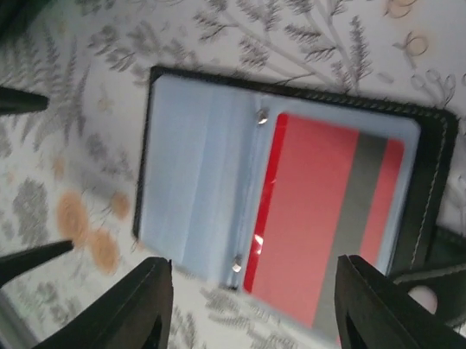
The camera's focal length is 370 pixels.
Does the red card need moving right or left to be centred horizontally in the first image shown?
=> left
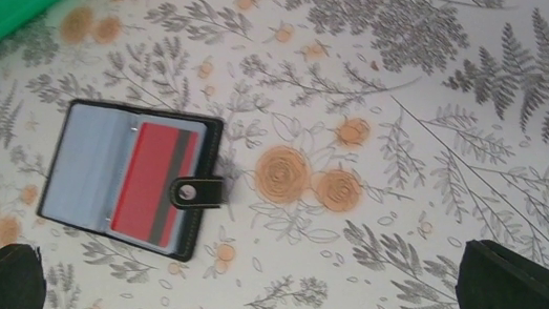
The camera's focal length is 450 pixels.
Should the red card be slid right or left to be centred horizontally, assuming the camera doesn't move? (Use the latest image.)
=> right
